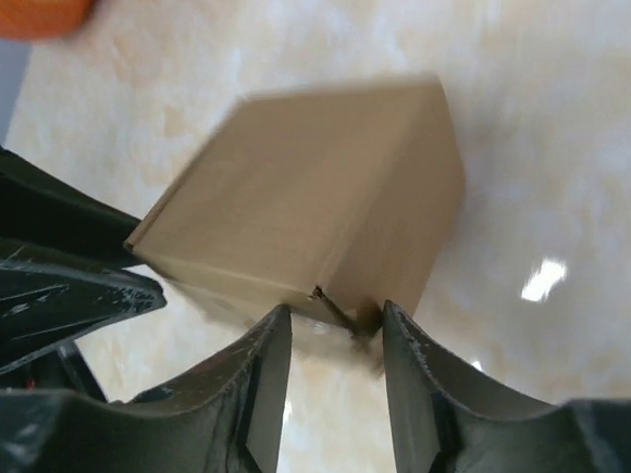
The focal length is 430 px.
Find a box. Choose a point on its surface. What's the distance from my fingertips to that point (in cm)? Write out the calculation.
Where the fingertips would meet: at (337, 313), depth: about 14.9 cm
Box: at (318, 203), depth: about 14.5 cm
Ahead = object depth - fingertip depth = 14.5 - 14.9 = -0.4 cm
Right of the fingertips: about -0.6 cm
Down from the fingertips: about -3.8 cm
Distance = sqrt(ahead^2 + right^2 + down^2) = sqrt((-0.4)^2 + (-0.6)^2 + (-3.8)^2) = 3.9 cm
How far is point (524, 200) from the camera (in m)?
0.19
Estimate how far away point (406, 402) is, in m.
0.10
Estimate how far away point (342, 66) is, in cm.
25.2
